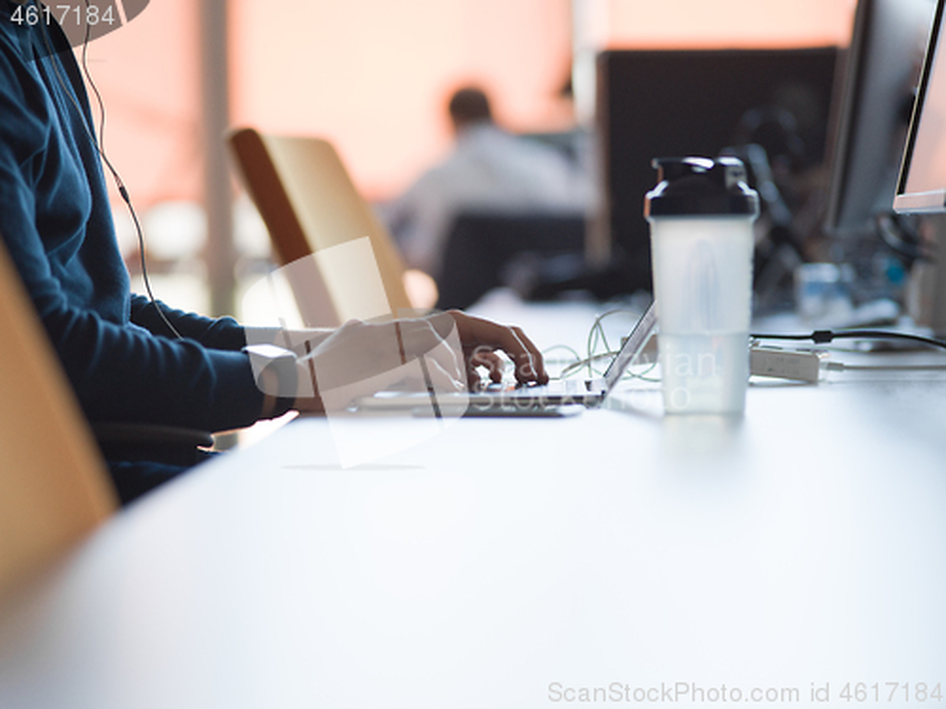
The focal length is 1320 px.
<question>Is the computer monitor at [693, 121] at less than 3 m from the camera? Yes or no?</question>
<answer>yes</answer>
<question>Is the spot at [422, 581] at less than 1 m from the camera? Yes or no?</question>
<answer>yes</answer>
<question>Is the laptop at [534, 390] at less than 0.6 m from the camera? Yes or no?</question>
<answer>no</answer>
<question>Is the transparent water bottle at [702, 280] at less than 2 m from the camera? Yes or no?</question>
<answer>yes</answer>
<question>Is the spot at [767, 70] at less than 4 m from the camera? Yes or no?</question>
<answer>yes</answer>
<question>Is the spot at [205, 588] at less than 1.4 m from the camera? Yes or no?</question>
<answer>yes</answer>
